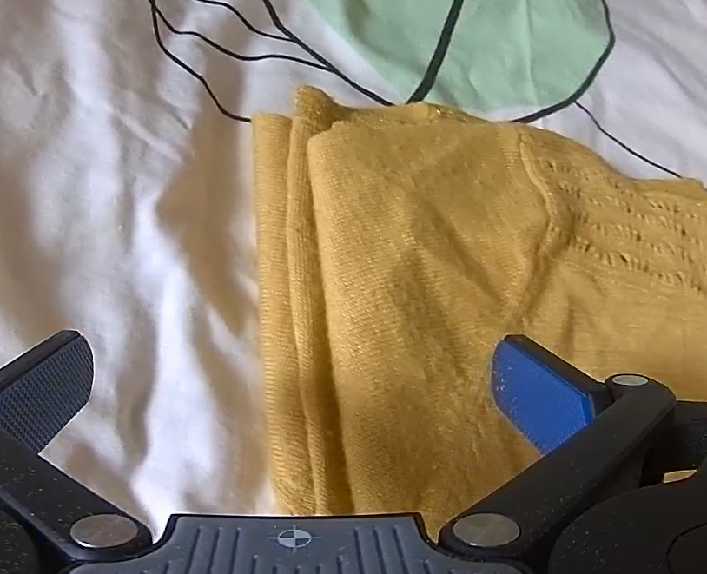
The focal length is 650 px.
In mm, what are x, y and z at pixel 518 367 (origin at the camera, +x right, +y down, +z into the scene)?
(34, 17, 129)

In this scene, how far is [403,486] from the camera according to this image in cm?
19.0

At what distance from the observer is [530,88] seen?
304 millimetres

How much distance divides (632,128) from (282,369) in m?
0.24

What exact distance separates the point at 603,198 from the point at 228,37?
0.556 ft

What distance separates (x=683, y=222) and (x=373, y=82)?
152 mm

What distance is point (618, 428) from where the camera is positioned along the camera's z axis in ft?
0.29

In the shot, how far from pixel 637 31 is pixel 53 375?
38.0 cm

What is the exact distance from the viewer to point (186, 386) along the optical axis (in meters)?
0.19

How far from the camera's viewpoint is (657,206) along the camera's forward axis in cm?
26.0

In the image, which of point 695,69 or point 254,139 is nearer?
point 254,139

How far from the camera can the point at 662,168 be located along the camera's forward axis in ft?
1.03

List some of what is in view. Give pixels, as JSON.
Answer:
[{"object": "small yellow knit garment", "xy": [484, 282]}]

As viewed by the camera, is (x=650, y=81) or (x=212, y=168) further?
(x=650, y=81)

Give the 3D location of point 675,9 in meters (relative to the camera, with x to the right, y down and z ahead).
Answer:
(0.235, -0.186, 0.390)

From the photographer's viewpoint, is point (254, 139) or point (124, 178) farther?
point (254, 139)

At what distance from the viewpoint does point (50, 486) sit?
70mm

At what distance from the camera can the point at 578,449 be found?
0.272ft
